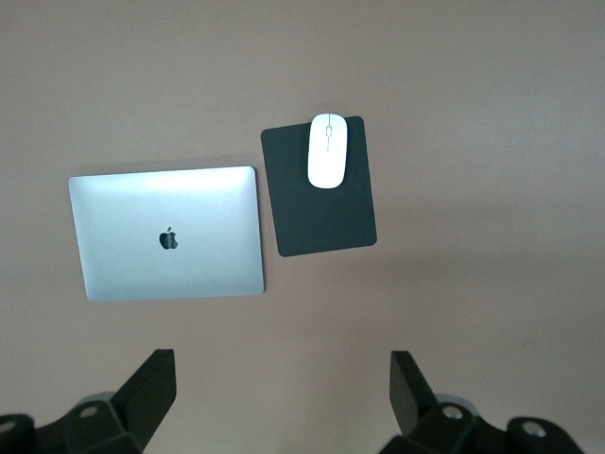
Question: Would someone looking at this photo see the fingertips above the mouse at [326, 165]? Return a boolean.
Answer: false

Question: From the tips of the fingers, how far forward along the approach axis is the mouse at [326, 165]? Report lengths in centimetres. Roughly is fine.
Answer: about 41 centimetres

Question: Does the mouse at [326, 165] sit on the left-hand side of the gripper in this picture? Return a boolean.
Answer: false

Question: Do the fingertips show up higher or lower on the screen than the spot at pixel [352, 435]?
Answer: higher

